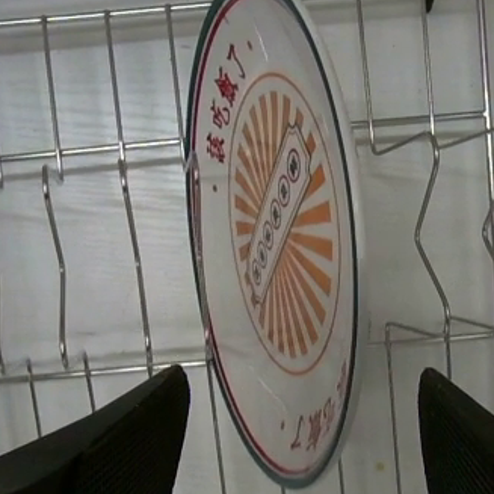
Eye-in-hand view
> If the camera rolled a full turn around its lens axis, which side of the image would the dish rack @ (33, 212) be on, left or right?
left
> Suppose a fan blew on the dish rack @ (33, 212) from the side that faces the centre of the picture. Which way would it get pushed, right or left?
left
